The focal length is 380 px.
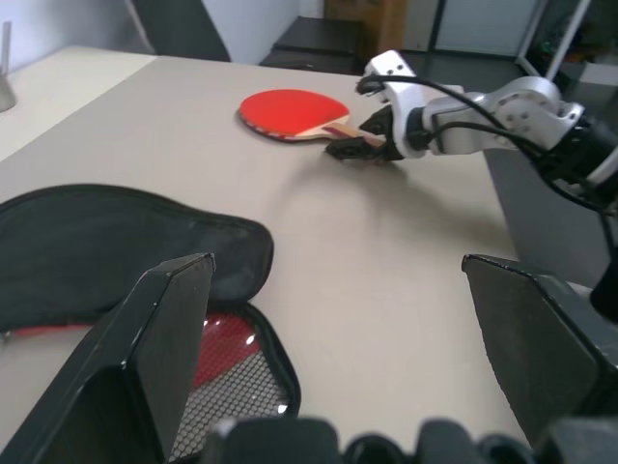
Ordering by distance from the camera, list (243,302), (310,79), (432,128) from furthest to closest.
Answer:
(310,79)
(432,128)
(243,302)

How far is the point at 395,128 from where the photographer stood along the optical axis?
1.400ft

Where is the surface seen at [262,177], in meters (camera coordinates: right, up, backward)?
(-0.057, 0.070, -0.458)

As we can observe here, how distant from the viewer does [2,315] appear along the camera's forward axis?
28.3 centimetres

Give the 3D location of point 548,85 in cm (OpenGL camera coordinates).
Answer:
(21.7, 13.7, -34.2)

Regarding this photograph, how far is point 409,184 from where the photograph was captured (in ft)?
1.506

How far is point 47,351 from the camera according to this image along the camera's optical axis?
0.873ft

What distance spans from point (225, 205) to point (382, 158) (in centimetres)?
19.9

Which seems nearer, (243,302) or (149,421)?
(149,421)

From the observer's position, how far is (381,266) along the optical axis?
1.159 feet

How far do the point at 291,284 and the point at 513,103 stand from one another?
264mm

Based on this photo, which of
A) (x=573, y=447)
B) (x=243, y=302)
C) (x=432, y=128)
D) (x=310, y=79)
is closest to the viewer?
(x=573, y=447)

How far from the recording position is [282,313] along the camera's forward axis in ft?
0.994

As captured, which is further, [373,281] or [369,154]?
[369,154]

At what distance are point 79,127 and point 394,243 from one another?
1.524ft

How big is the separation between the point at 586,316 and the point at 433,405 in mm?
216

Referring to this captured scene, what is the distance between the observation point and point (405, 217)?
41.0 centimetres

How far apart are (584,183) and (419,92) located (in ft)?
0.613

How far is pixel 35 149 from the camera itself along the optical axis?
0.489 metres

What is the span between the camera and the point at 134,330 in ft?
0.204

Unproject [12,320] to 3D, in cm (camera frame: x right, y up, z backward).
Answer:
(-22.1, -6.3, -28.0)

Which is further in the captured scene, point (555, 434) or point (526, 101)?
point (526, 101)

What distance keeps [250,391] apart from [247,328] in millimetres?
49
